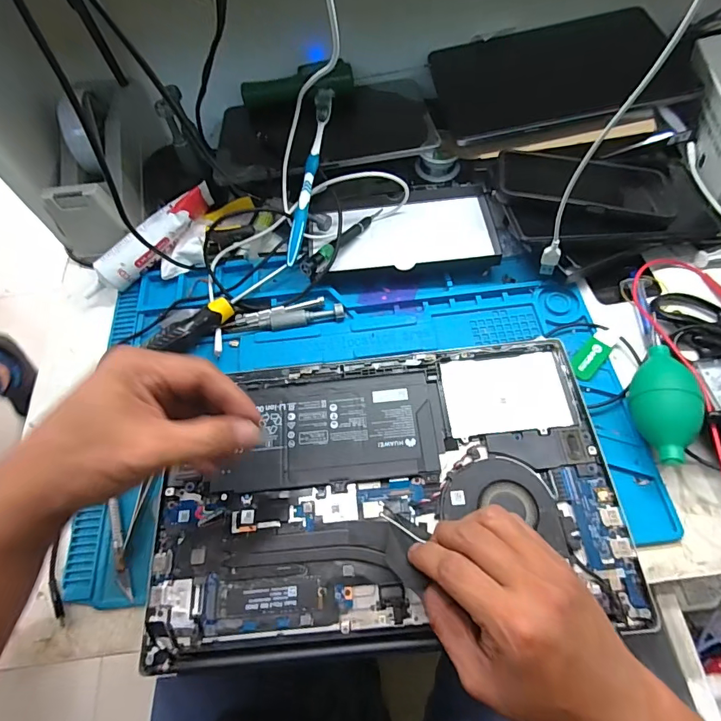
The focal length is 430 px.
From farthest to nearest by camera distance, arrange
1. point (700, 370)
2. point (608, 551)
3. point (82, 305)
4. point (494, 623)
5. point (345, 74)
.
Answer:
point (345, 74)
point (82, 305)
point (700, 370)
point (608, 551)
point (494, 623)

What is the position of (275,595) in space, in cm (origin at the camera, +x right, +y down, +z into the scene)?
(-6.1, 17.0, 31.2)

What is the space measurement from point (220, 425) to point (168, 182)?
0.335m

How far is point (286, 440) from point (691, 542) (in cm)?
32.5

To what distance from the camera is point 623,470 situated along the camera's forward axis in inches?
14.08

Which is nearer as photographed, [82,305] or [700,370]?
[700,370]

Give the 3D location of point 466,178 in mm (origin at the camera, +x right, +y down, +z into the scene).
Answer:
(125, -216, 514)

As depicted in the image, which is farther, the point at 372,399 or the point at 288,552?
the point at 372,399

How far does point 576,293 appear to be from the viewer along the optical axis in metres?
0.435

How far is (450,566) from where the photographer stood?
252 millimetres

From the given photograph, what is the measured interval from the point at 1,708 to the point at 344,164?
51.16 inches

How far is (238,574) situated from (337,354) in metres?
0.201

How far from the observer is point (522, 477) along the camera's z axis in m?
0.341

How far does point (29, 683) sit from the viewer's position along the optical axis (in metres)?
0.942

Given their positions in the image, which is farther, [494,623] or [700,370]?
[700,370]

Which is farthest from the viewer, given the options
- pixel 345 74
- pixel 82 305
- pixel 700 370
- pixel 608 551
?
pixel 345 74

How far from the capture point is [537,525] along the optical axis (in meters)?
0.323

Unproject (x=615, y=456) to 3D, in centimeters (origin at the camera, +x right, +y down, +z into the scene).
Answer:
(21.2, 8.0, 36.1)

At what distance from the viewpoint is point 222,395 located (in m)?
0.280

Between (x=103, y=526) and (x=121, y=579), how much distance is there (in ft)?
0.151

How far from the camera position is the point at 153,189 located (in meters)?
0.490

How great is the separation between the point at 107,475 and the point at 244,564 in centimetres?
13.8

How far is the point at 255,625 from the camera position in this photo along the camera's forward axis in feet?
1.009
